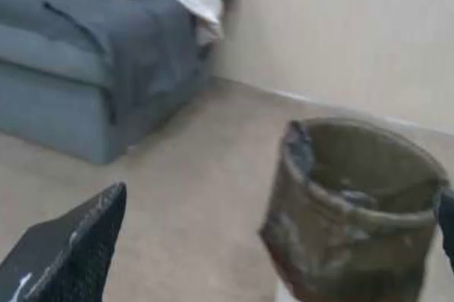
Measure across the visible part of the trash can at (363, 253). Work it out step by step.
Physical span: about 23.1 cm
Endpoints: (261, 228), (424, 268)
Span in the image = sqrt((424 - 261)^2 + (268 - 228)^2) = 168 px
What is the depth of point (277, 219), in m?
0.565
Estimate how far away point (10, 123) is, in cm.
103.0
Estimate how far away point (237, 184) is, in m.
0.997
